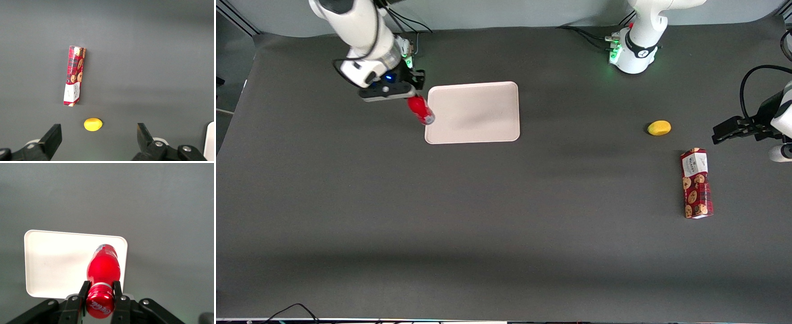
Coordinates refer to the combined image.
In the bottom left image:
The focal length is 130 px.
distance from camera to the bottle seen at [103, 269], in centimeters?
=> Roughly 15.9cm from the viewpoint.
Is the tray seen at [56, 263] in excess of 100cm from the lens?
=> nope
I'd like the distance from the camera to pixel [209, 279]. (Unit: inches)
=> About 20.1in.
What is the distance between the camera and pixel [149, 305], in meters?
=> I'd estimate 0.096m.
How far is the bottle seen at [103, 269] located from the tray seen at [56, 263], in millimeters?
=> Best guess: 381mm.
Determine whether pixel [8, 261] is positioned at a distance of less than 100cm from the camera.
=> yep
